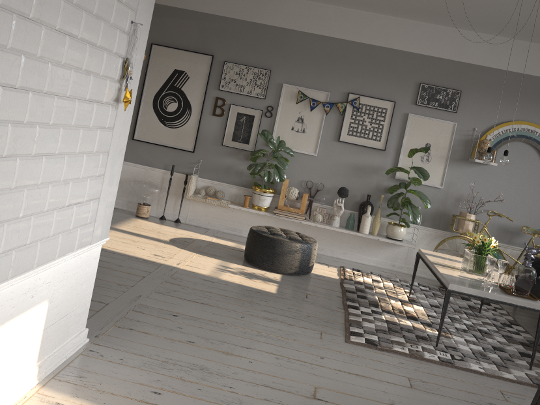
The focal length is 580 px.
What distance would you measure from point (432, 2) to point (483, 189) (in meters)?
2.35

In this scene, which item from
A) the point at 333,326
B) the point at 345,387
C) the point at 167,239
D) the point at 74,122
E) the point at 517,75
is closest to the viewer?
the point at 74,122

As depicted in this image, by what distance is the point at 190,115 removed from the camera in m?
7.13

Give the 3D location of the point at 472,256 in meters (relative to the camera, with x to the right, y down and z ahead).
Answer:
(1.71, 0.45, 4.91)

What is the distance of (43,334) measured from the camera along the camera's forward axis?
2.73 metres

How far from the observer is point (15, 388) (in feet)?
8.31

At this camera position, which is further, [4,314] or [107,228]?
[107,228]

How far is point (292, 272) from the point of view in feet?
18.7

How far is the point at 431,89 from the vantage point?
6810 mm

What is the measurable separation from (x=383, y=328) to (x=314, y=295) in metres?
0.81

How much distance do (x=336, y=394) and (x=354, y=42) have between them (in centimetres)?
471

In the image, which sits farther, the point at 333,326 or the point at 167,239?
the point at 167,239

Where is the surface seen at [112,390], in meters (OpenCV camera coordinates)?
(-0.75, 0.88, 2.82)

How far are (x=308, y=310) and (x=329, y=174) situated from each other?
8.74 ft

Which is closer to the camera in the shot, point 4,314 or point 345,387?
point 4,314

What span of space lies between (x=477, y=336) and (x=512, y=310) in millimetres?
1573

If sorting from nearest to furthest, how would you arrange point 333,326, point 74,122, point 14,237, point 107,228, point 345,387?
point 14,237 < point 74,122 < point 107,228 < point 345,387 < point 333,326

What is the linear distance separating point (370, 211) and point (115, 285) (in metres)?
3.38

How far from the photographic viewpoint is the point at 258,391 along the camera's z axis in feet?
10.3

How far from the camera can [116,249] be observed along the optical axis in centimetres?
536

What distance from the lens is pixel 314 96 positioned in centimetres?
696

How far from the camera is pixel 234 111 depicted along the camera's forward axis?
7.07 metres

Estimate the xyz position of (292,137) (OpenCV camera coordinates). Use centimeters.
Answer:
(28, -80, 704)
